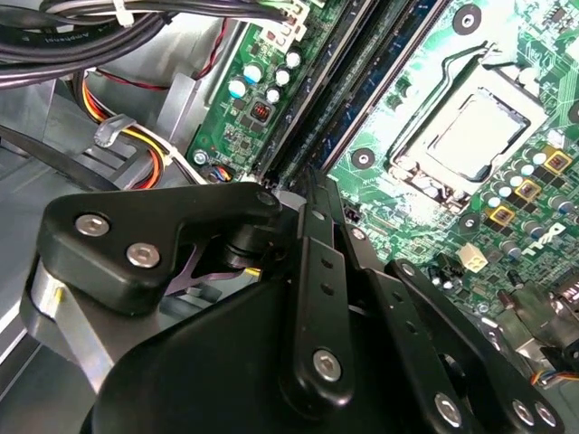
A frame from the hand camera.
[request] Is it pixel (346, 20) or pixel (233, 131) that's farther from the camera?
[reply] Pixel (233, 131).
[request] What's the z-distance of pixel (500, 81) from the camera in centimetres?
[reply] About 16.2 centimeters.
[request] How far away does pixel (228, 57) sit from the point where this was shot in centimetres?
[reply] About 16.9 centimeters.
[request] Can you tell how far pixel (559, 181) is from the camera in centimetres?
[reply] About 19.0 centimeters.
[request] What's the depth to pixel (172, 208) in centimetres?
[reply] About 9.1 centimeters.
